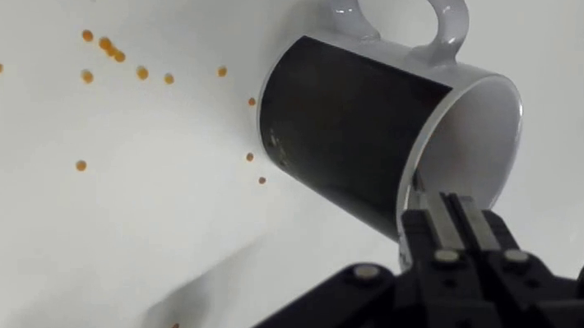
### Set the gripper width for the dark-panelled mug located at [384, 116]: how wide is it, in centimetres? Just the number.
12.2

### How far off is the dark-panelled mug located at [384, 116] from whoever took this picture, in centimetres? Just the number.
22.9

